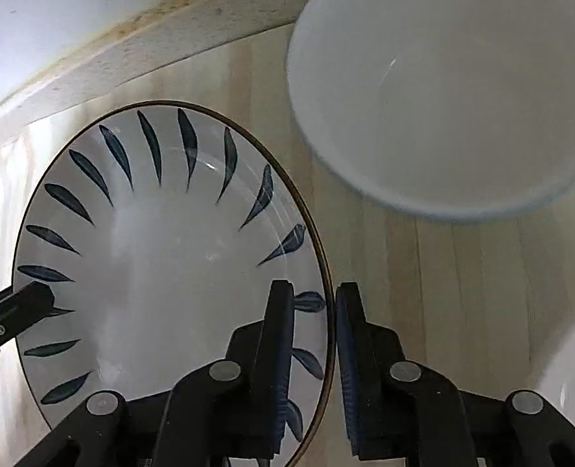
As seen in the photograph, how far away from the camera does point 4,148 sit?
0.33 metres

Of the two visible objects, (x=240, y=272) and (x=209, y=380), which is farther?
(x=240, y=272)

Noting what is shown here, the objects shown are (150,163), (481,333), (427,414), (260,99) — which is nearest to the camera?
(427,414)

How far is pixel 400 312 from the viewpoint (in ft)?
0.53

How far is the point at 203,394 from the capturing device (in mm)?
71

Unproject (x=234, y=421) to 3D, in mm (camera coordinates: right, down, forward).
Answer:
(-10, 36, 69)

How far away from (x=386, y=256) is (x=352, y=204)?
0.03 metres

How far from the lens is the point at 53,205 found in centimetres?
18.2

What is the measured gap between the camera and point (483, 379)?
144 mm

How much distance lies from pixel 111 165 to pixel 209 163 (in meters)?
0.05

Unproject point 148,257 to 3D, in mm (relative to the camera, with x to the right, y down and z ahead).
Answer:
(-65, 12, 180)

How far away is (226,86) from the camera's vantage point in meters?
0.22

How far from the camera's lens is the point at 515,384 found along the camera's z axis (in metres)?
0.14

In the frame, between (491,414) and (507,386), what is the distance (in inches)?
3.65

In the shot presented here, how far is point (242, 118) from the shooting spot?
0.21m

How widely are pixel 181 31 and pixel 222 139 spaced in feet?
0.34

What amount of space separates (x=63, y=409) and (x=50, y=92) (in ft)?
0.74

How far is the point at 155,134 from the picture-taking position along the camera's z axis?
167mm

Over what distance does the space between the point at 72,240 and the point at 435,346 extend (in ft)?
0.58

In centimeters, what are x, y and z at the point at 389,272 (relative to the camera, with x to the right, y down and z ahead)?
(4.3, 1.7, 16.6)

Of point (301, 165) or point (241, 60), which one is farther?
point (241, 60)

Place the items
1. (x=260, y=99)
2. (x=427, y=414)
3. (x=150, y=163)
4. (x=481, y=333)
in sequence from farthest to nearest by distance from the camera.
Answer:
1. (x=260, y=99)
2. (x=150, y=163)
3. (x=481, y=333)
4. (x=427, y=414)

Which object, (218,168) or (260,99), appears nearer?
(218,168)
